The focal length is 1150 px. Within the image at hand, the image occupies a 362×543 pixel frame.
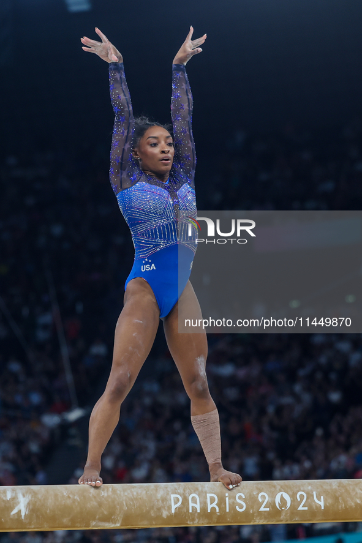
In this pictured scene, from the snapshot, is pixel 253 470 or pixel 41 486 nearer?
pixel 41 486

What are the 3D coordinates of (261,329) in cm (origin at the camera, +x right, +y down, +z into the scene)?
(126, 90, 1803)

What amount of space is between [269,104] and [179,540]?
8.90 m

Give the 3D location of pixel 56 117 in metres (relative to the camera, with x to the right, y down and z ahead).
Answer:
(-2.21, -2.74, 20.48)

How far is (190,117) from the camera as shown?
26.3ft

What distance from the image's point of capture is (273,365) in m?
17.0

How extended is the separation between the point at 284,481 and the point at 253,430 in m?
8.90

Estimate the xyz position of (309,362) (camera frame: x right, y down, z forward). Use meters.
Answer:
(1.88, 1.33, 16.89)

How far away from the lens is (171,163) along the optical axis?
25.4ft

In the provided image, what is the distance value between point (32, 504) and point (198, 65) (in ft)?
48.2

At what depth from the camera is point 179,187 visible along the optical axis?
774 cm

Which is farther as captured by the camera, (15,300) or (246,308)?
(15,300)

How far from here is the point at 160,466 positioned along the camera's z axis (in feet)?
50.3

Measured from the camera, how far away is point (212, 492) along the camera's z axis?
6.72 meters

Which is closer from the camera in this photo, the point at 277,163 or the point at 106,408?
the point at 106,408

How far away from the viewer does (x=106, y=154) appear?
2050cm

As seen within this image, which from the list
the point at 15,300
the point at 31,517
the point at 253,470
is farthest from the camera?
the point at 15,300

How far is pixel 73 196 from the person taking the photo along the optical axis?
19875 mm

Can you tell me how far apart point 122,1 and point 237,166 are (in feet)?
11.4

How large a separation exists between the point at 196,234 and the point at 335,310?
355 inches

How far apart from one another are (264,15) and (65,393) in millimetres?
6944

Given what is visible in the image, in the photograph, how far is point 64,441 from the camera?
55.4ft

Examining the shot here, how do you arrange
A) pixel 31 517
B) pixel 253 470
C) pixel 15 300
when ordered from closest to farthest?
pixel 31 517, pixel 253 470, pixel 15 300
